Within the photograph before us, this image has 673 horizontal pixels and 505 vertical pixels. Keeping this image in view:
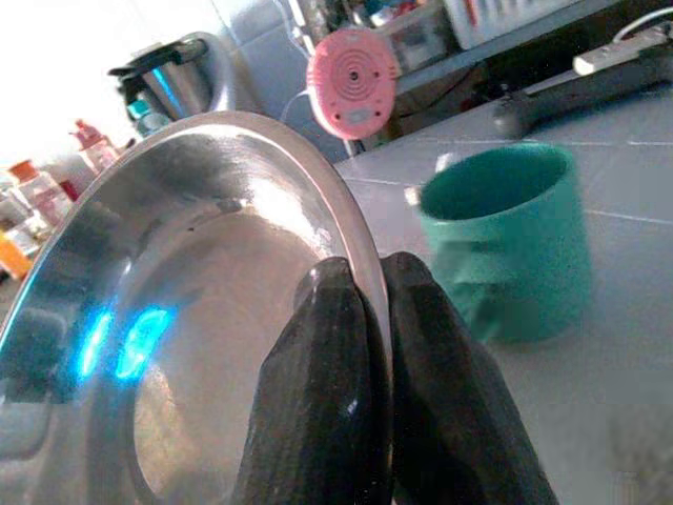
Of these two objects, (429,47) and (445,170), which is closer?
(445,170)

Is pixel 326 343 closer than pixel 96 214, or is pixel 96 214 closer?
pixel 326 343

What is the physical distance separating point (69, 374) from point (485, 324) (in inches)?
7.49

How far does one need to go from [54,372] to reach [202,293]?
0.07 meters

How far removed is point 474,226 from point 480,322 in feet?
0.18

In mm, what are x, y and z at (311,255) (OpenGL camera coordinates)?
(-8, -2, -129)

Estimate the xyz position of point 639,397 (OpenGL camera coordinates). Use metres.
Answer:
(0.132, -0.064, -0.185)

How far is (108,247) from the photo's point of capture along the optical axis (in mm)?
177

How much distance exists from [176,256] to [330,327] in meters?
0.13

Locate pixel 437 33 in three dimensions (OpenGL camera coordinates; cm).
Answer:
(14.7, 31.6, -61.7)

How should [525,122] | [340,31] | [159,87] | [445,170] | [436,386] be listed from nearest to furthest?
[436,386] < [445,170] < [525,122] < [340,31] < [159,87]

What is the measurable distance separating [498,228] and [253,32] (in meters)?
0.95

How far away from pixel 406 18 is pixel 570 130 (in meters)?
0.30

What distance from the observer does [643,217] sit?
281 millimetres

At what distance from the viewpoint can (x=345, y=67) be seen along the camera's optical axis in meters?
0.59

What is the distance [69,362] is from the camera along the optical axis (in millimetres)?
178

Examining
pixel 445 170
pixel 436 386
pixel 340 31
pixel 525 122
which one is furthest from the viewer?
pixel 340 31

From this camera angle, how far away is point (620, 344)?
0.683ft

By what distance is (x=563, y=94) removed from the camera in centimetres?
43.2

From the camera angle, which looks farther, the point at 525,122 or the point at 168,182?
the point at 525,122

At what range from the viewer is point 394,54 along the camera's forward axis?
60.2 cm

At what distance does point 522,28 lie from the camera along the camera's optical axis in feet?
1.85

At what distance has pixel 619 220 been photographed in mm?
284
